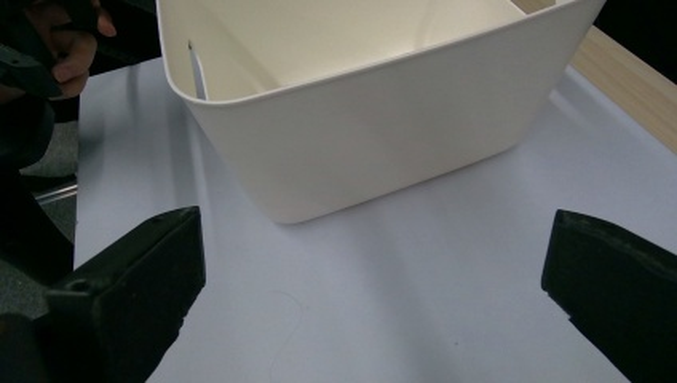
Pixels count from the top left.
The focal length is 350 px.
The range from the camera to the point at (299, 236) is 284 mm.
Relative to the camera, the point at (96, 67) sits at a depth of 418 mm.
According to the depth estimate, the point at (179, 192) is 318 mm from the camera.
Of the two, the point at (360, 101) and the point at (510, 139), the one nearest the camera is the point at (360, 101).
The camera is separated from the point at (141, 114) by 373 mm.
